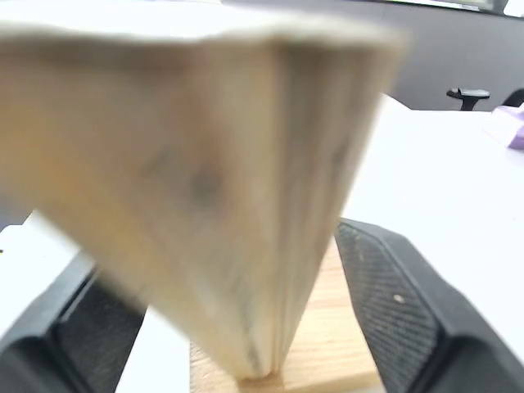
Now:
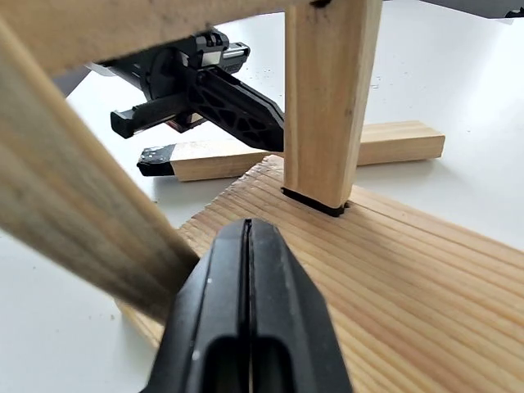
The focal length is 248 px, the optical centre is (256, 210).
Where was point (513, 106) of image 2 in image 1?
[392, 193]
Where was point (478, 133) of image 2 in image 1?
[362, 212]
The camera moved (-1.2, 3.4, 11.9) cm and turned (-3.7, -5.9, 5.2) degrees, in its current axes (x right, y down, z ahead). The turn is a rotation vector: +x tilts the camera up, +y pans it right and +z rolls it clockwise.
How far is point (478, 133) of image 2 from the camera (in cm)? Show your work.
Same point in image 1: (362, 212)
Lens distortion: small
With the camera's turn undone = (362, 212) rotated by (3.7, 5.9, -5.2) degrees = (393, 184)
Shift in x = 393 − 478 = -85 px
Pixels from centre = 393 − 256 = 137 px
Depth = (focal length × move right − pixels from centre × move ahead) / shift = (248 × (-1.2) − 137 × 11.9) / (-85) = (-297.6 − 1630.3) / (-85) = -1927.9 / (-85) = 22.7 cm
